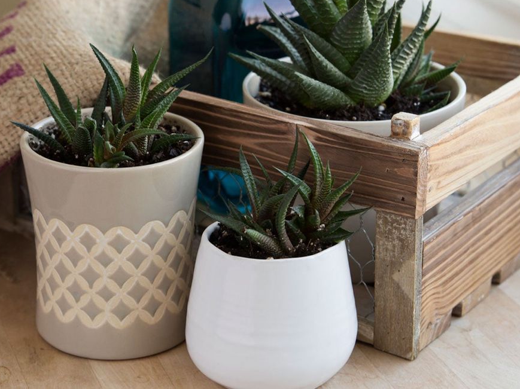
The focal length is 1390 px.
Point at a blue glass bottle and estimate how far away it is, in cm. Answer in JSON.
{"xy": [228, 25], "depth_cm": 98.3}
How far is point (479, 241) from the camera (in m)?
0.90
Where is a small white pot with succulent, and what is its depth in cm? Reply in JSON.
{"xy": [351, 60], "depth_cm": 88.0}
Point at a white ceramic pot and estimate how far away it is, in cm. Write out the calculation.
Location: (113, 251)
Edges: (87, 109), (106, 357)
Span in the image = √((106 - 87)² + (357 - 109)²) = 249 px
Real span ≈ 15.1 cm
Depth = focal length × real span / span in the image = 1390 × 15.1 / 249 = 84.3 cm
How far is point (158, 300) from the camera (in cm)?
85.6
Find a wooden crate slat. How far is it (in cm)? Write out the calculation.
Location: (331, 142)
Edges: (170, 110), (423, 183)
Span in the image = √((423 - 170)² + (183 - 110)²) = 263 px
Real span ≈ 15.9 cm
Depth = focal length × real span / span in the image = 1390 × 15.9 / 263 = 84.0 cm
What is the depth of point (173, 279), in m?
0.86
